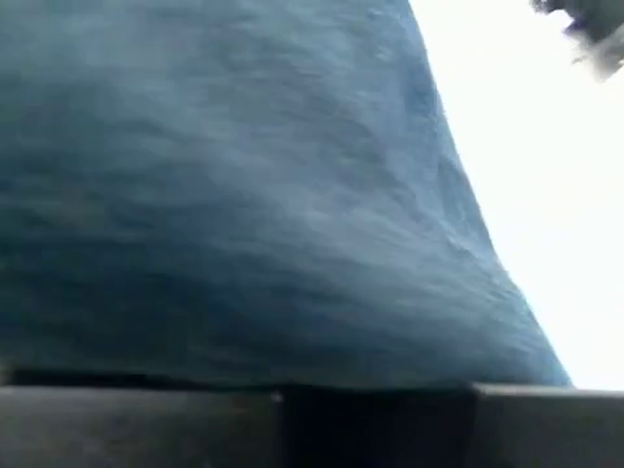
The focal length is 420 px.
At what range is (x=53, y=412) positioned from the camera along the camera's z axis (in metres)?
0.03

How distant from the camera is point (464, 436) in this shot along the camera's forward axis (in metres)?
0.04

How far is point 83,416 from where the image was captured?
0.03 m

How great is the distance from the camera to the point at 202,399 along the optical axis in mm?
34

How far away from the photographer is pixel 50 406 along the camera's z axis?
3.3 centimetres

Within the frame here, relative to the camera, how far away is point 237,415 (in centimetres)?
3.3

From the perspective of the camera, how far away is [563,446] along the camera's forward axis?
0.122ft

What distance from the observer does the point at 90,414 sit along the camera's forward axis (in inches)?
1.29
